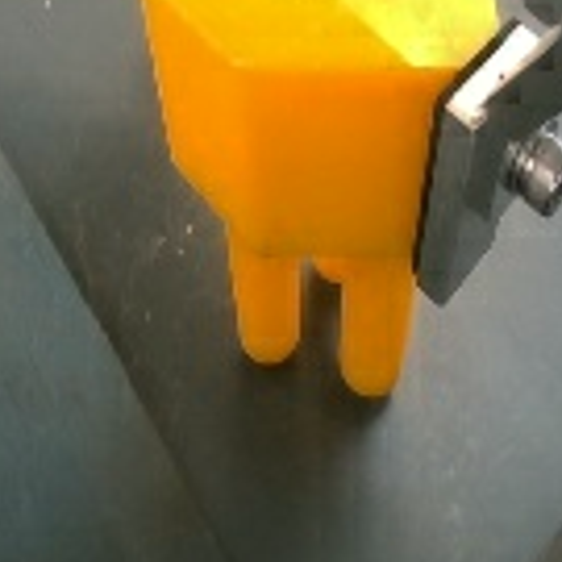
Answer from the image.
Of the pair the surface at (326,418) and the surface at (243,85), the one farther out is the surface at (326,418).
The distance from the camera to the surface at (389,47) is 11.3 cm.
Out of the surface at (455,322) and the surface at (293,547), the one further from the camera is the surface at (455,322).
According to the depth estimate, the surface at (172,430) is 19.5 cm from the camera.
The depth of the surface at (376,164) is 12.4 cm.
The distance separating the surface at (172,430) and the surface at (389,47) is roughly 11.6 cm.
